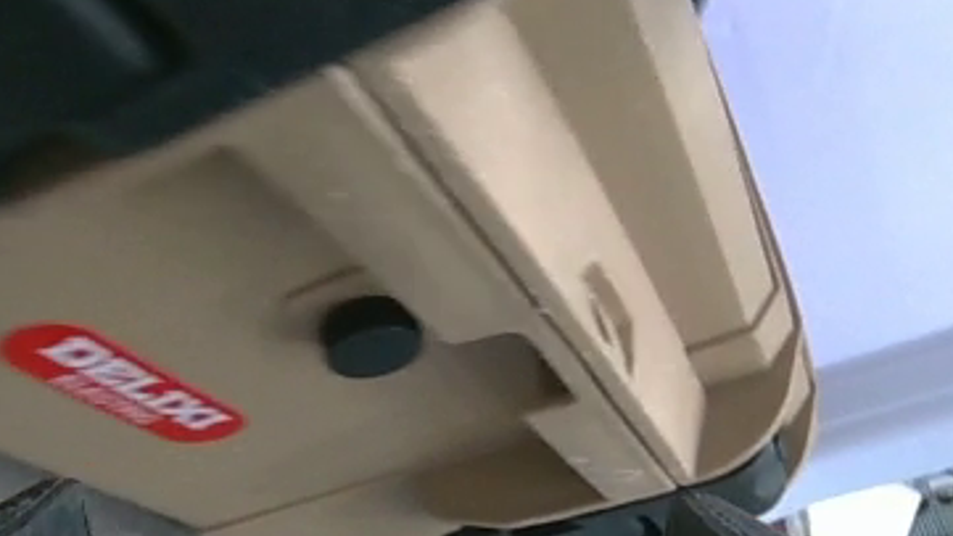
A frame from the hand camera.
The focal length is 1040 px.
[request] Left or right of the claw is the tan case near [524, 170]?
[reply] Right
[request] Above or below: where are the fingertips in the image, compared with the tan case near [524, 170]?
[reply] Below
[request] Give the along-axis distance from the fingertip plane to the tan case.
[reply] 5.1 cm
